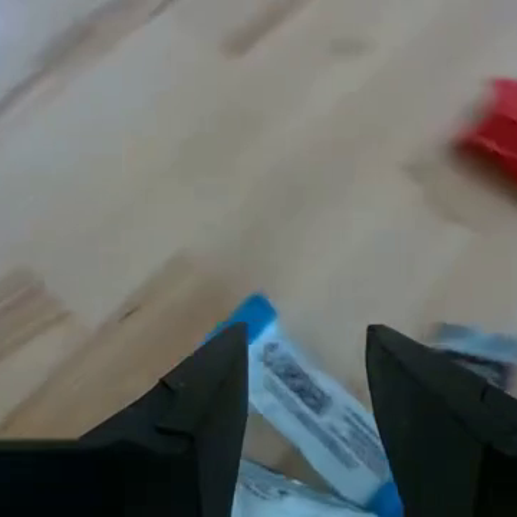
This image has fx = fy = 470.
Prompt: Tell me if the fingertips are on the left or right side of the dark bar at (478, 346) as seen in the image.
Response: Left.

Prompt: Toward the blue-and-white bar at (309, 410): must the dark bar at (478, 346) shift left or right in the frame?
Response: Left.

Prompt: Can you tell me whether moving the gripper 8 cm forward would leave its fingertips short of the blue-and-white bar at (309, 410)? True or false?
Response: False.

